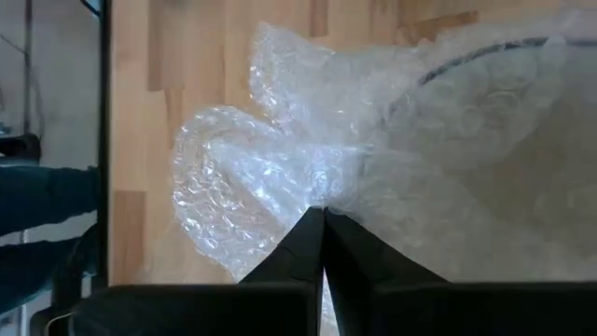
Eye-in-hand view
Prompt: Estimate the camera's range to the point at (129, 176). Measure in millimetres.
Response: 281 millimetres.

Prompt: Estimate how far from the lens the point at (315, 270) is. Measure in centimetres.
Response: 6.2 centimetres.

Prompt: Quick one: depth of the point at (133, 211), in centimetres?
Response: 27.6 centimetres.

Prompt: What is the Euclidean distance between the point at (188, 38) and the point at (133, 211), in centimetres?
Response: 16.2 centimetres.

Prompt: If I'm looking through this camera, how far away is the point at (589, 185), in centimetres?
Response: 15.9 centimetres.

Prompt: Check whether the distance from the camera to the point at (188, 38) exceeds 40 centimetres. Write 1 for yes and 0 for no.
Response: 0

